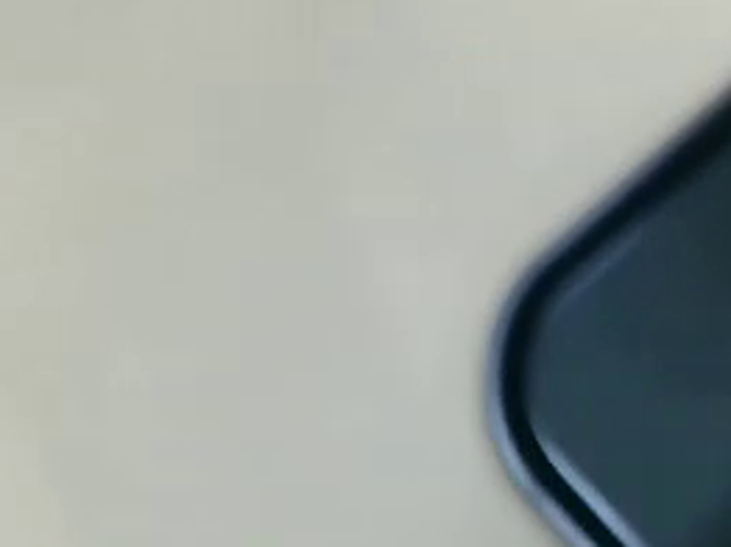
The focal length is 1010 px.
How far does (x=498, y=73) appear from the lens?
1.180 feet

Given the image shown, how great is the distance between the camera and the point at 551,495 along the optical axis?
1.048 feet

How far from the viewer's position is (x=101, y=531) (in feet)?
1.117

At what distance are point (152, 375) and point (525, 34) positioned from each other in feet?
0.594

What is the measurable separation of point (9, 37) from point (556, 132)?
0.222 meters

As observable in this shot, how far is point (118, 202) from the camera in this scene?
1.211 ft

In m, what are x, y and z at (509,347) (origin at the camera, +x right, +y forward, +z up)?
(0.047, 0.329, -0.023)

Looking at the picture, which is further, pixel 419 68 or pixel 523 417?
pixel 419 68

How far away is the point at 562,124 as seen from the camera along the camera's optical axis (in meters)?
0.352

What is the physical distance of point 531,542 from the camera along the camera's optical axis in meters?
0.320

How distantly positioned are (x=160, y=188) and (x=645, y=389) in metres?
0.185

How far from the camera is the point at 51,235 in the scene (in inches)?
14.57

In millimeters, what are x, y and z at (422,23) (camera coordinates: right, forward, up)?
(21, 369, 92)

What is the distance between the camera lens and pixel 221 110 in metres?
0.372

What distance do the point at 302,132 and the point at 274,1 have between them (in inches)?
2.24

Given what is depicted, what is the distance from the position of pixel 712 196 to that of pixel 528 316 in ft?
0.256

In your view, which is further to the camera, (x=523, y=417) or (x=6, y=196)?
(x=6, y=196)

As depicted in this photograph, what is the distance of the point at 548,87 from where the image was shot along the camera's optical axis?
35.6 cm

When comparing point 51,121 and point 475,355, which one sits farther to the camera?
point 51,121

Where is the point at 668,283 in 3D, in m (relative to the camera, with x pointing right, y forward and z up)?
(0.102, 0.333, -0.002)
